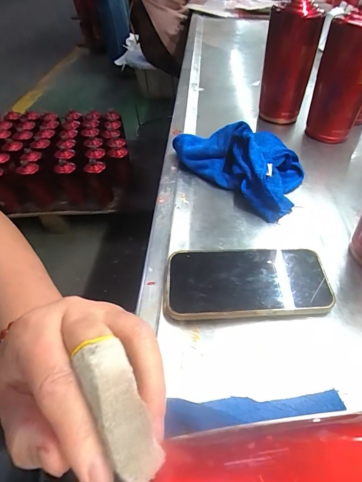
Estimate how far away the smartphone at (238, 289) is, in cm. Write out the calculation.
Opposite edges: (164, 289), (330, 284)
True size across the line of sight ~ 16.6 cm
Apparent size = sqrt((330 - 164)**2 + (289 - 284)**2) = 166 px
Focal length ~ 310 px
Depth = focal length * true size / apparent size = 310 * 16.6 / 166 = 31.0 cm
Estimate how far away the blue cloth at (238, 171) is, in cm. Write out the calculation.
Opposite edges: (176, 136), (290, 211)
True size across the line of sight ~ 19.4 cm
Apparent size = sqrt((290 - 176)**2 + (211 - 136)**2) = 136 px
Depth = focal length * true size / apparent size = 310 * 19.4 / 136 = 44.2 cm
